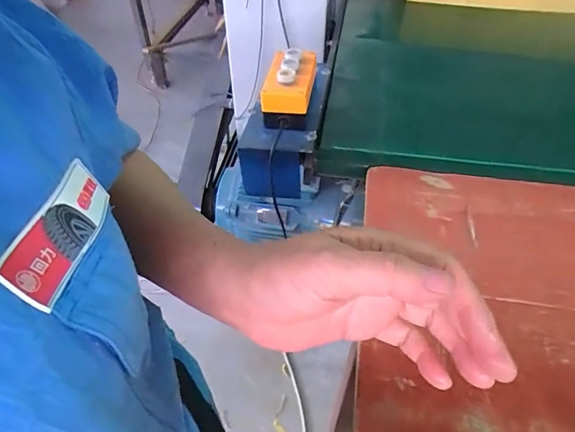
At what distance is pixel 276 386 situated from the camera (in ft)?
4.091

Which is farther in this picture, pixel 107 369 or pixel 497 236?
pixel 497 236

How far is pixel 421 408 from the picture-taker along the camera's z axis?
0.395 metres

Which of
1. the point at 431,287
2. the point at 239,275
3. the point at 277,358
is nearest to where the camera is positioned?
the point at 431,287

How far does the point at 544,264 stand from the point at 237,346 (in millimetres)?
964

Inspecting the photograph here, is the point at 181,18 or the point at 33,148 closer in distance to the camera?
the point at 33,148

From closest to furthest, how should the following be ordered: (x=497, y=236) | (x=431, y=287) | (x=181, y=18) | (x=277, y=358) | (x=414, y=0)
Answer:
1. (x=431, y=287)
2. (x=497, y=236)
3. (x=414, y=0)
4. (x=277, y=358)
5. (x=181, y=18)

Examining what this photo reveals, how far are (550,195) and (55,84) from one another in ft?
2.100

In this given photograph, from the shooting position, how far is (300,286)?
0.210 m

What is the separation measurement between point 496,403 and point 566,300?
171 millimetres

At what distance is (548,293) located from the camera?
0.497m

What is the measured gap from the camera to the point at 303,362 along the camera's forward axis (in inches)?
50.99

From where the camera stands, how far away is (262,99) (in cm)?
65.0

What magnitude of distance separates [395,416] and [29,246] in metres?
0.345

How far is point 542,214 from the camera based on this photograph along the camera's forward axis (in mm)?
591

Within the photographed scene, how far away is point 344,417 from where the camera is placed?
2.927 ft

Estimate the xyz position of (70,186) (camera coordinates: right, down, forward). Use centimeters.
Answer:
(-10.1, -1.4, 19.7)

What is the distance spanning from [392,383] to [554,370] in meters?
0.169

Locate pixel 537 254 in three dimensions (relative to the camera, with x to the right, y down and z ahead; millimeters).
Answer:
(321, 50, 543)

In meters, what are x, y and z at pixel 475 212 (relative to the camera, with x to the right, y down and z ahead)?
(0.272, -0.005, 0.613)

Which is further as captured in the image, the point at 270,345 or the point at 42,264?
the point at 270,345

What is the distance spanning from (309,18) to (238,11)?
0.195 m

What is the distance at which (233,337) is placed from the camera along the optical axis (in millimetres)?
1310
